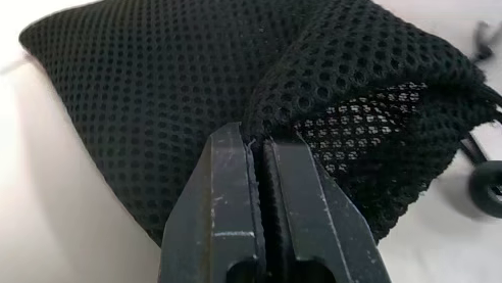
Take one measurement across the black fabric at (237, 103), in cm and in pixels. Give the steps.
Real size: about 12.9 cm
Opposite edges: (66, 107), (486, 99)
Size in the image = sqrt((486 - 66)^2 + (107 - 99)^2) = 420 px
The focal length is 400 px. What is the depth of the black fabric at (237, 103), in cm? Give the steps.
Distance = focal length * real size / size in the image = 400 * 12.9 / 420 = 12.3 cm
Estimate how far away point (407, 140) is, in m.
0.100
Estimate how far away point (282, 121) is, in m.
0.084
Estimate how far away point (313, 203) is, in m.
0.065
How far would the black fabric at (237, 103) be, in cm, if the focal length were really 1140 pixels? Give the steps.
Distance = focal length * real size / size in the image = 1140 * 12.9 / 420 = 35.0 cm
